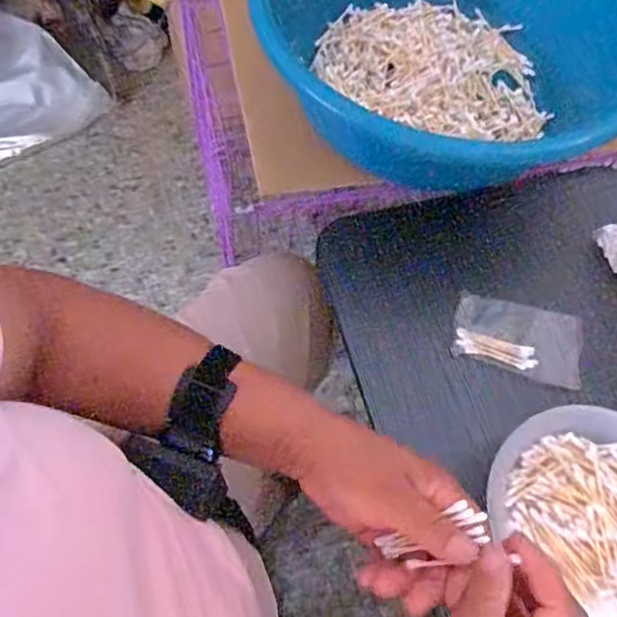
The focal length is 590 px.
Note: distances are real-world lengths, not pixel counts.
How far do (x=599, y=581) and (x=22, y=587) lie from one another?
406 millimetres

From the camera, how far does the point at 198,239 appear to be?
3.928ft

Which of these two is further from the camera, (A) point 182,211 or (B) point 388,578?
(A) point 182,211

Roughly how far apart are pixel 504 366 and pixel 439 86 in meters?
0.316

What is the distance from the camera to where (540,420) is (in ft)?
1.635

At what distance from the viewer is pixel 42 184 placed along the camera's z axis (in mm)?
1206

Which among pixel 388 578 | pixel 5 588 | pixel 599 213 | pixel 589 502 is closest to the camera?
pixel 5 588

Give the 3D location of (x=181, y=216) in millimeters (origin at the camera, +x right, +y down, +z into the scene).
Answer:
(-264, -192, 1214)

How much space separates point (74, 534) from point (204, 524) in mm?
116

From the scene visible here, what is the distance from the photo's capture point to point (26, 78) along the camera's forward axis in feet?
3.876

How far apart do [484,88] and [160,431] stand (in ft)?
1.808

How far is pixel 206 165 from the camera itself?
1236mm

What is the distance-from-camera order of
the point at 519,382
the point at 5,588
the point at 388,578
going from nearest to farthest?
the point at 5,588 → the point at 388,578 → the point at 519,382

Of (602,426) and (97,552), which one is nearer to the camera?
(97,552)

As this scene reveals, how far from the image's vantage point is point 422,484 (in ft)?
1.209

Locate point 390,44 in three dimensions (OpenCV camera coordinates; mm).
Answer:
(95, -306, 678)

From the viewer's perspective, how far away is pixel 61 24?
4.153 feet

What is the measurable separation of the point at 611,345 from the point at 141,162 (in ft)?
3.289

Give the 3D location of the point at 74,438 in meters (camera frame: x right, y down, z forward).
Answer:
(-0.123, 0.068, 0.311)

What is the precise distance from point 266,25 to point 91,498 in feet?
1.870

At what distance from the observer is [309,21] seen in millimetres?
684

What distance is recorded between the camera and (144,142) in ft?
4.188

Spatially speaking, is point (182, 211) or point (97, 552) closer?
point (97, 552)
